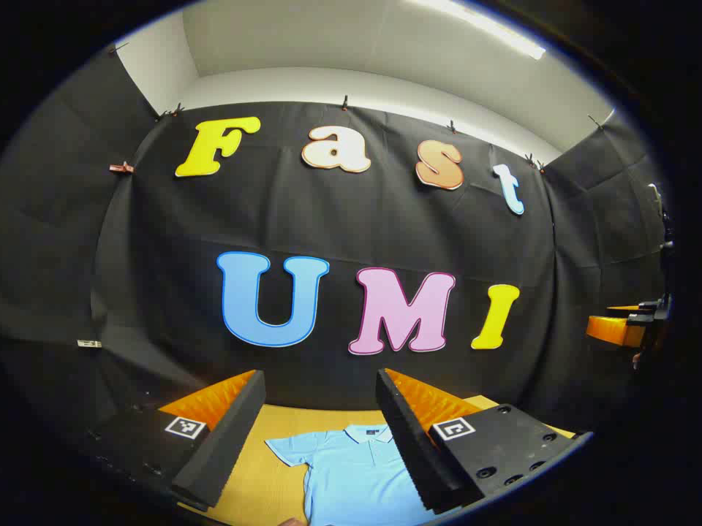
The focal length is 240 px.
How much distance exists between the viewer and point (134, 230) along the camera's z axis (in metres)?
0.555

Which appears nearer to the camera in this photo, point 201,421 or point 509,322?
point 201,421

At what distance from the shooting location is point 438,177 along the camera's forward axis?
0.803 metres

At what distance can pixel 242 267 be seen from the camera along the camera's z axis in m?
0.621

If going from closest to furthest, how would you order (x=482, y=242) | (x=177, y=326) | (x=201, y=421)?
(x=201, y=421)
(x=177, y=326)
(x=482, y=242)

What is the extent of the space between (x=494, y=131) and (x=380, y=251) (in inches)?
47.05

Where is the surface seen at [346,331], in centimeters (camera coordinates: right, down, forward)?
(-1.2, 22.9, 67.5)

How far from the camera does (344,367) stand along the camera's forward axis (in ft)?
2.225

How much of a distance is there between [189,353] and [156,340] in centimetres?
14.0

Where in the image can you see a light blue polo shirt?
(354, 478)

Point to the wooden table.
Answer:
[262,460]

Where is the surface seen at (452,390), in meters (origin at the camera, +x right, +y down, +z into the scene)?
(0.422, 0.571, 0.754)

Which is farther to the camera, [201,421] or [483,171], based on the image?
[483,171]

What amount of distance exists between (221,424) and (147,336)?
0.826 m

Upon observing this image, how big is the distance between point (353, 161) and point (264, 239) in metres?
0.440

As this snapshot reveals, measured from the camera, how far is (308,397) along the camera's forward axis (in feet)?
2.198

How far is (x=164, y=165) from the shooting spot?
0.594m

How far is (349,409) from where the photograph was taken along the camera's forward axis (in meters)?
0.700

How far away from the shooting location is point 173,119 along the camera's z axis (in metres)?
0.628
